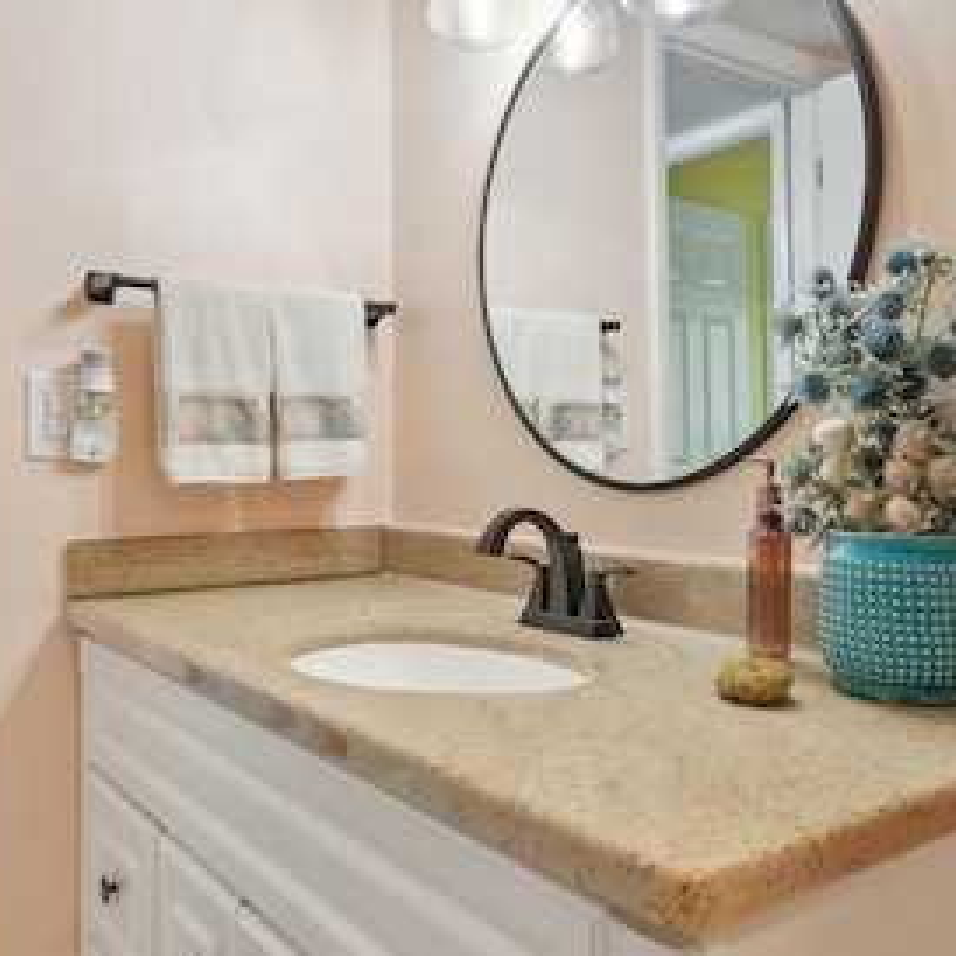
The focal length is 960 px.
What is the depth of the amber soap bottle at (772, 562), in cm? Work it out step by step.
Endpoints: (770, 461), (768, 659)
Real size ≈ 19.4 cm
Size in the image = √((770 − 768)² + (659 − 461)²) = 198 px
Distance = focal length × real size / size in the image = 960 × 19.4 / 198 = 94.1 cm
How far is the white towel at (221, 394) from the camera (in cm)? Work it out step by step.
Endpoints: (214, 281), (214, 485)
Real size ≈ 31.4 cm
Size in the image = 485 − 281 = 204 px
Distance = focal length × real size / size in the image = 960 × 31.4 / 204 = 147.8 cm
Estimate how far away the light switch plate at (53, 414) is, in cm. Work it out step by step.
Endpoints: (50, 370), (50, 461)
Real size ≈ 13.6 cm
Size in the image = 461 − 370 = 91 px
Distance = focal length × real size / size in the image = 960 × 13.6 / 91 = 143.5 cm
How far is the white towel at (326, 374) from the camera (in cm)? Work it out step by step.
Endpoints: (319, 291), (321, 479)
Real size ≈ 30.9 cm
Size in the image = √((321 − 319)² + (479 − 291)²) = 188 px
Distance = focal length × real size / size in the image = 960 × 30.9 / 188 = 157.8 cm
